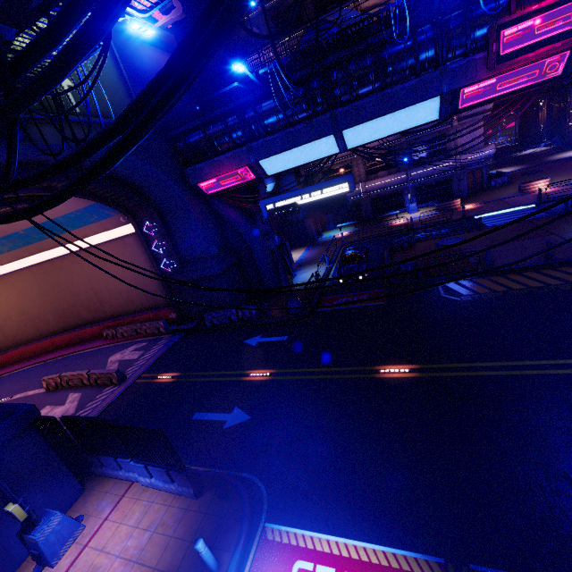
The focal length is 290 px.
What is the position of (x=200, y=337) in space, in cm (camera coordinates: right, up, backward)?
(-593, -357, -1988)

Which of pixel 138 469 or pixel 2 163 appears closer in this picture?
pixel 138 469

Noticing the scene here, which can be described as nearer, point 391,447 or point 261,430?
point 391,447

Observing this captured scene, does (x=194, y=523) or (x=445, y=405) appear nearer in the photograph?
(x=194, y=523)

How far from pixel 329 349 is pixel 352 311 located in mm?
3610

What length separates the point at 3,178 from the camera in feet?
14.0

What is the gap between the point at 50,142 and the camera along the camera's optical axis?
11.5 m

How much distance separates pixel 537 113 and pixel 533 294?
57832 millimetres

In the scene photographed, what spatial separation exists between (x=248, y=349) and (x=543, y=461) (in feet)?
41.9

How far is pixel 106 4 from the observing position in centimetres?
271

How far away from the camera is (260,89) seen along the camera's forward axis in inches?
587

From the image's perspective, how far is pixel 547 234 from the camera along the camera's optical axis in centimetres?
1805

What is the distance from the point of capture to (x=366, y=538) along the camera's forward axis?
6.84m

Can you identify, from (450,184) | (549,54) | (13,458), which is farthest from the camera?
(450,184)

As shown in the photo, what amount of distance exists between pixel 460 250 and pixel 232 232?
16168 mm

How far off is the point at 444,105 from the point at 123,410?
71.2 feet

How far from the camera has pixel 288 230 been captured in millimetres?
34875

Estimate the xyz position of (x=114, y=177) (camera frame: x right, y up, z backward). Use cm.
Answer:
(-1003, 637, -1677)

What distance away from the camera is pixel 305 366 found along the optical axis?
13477 mm

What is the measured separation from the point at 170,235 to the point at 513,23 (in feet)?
66.7

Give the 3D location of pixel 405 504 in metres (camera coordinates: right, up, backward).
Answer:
(3.02, -5.53, -7.24)

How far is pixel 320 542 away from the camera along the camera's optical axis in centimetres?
703

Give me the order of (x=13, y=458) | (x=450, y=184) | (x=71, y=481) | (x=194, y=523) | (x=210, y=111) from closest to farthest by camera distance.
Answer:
(x=194, y=523), (x=13, y=458), (x=71, y=481), (x=210, y=111), (x=450, y=184)
